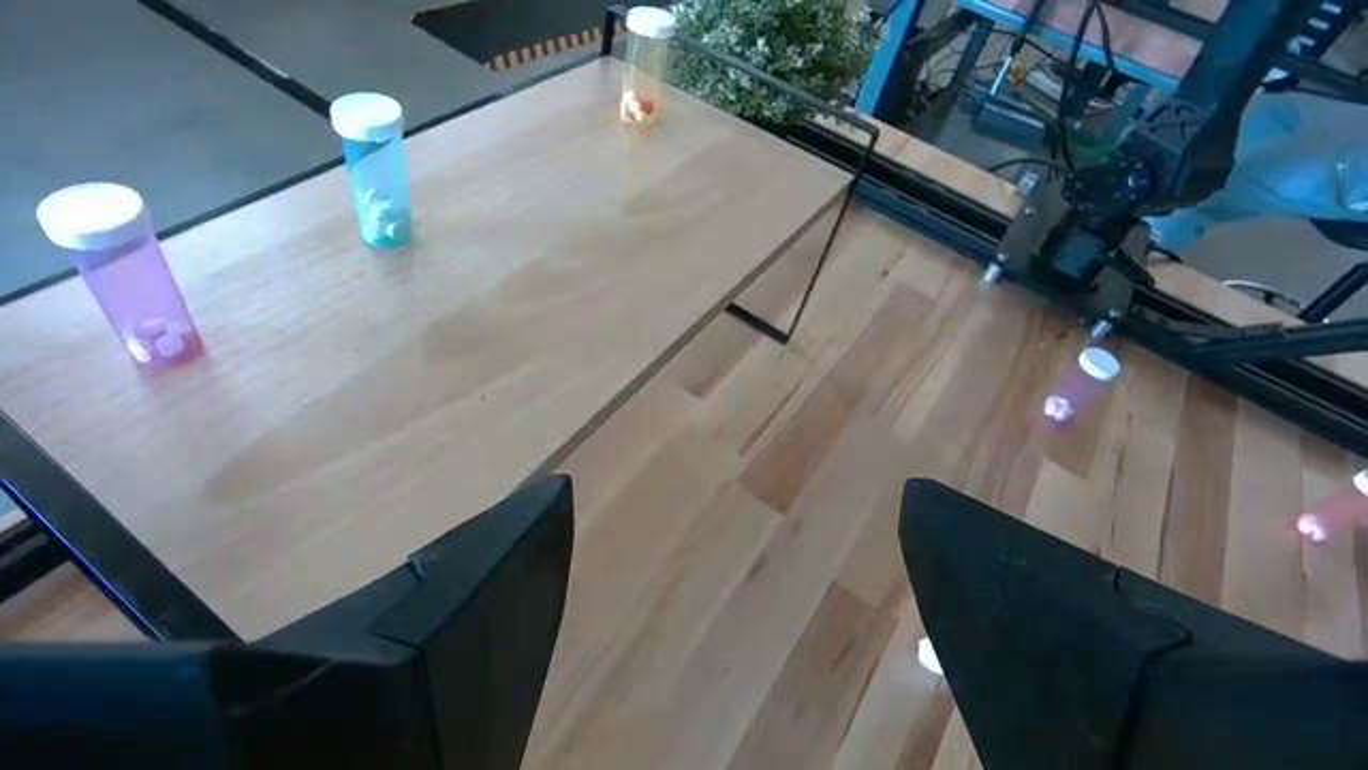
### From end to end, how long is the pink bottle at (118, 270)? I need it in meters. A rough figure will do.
around 0.06 m

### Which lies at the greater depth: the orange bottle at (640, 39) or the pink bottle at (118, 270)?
the orange bottle

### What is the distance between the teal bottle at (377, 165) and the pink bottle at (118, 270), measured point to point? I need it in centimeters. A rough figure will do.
around 10 cm

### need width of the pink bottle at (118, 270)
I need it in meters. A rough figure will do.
around 0.03 m

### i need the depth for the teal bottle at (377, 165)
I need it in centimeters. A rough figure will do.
around 29 cm

